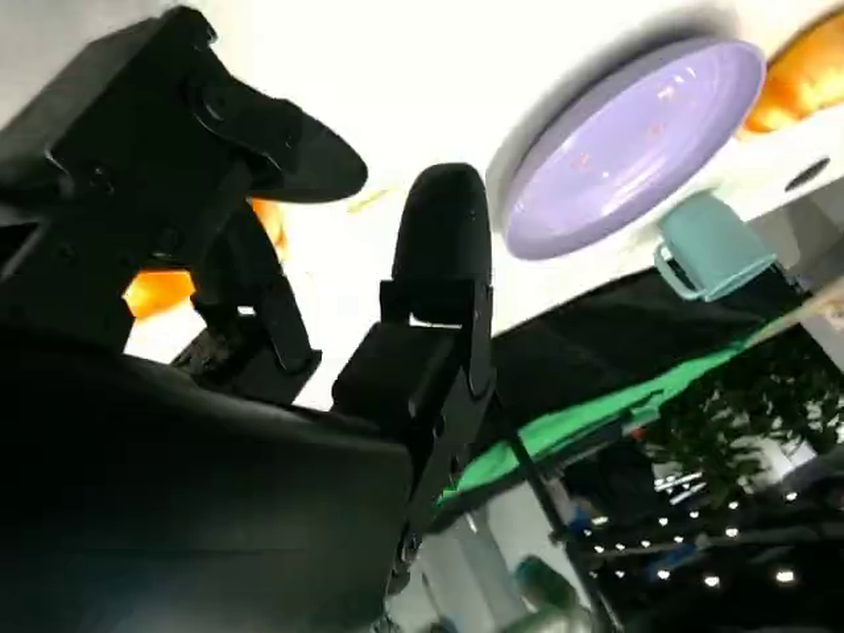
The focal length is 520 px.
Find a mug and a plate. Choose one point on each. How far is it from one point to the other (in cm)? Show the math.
Mug: at (706, 251), depth ≈ 52.3 cm
Plate: at (633, 139), depth ≈ 36.9 cm
Gap in the image plane ≈ 14.9 cm
Depth gap = 52.3 − 36.9 = 15.4 cm
Total distance = √(gap in the image plane² + depth gap²) = √(14.9² + 15.4²) = 21.4 cm
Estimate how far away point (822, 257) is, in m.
1.87
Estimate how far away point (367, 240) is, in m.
0.33
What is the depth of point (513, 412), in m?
0.95
